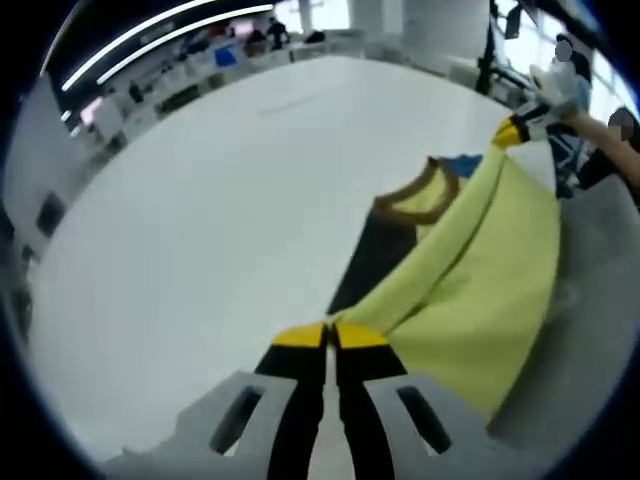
Could you check if the yellow garment near <481, 300> is closer to the camera than 27cm?
yep
Could you check if point <374, 93> is closer to the camera than 34cm?
nope
Could you check if the white counter near <199, 261> is closer to the camera than 8.1cm?
nope
Could you check if the template near <375, 255> is closer to the camera than 45cm?
yep
